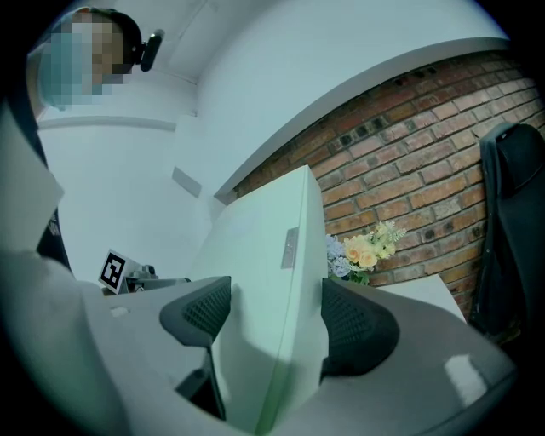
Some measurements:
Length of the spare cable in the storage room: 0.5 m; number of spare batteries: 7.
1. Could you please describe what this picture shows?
A fisheye view shows a gripper's dark fingers around a pale box-like object, with flowers and a brick wall behind it and a masked person at the upper left.
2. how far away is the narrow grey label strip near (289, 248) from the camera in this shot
9.5 cm
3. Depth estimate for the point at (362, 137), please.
36.3 cm
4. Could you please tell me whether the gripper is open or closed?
The gripper is partly open, with its fingers on either side of a pale, box-like object.
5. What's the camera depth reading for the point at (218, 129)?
66.8 cm
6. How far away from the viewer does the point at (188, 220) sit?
72.8 cm
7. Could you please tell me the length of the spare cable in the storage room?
The spare cable in the storage room is 0.5 m long.
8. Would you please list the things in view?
Gripper fingers, pale box-like object, flowers, brick wall, black-and-white marker, dark chair-like object, person in a mask.
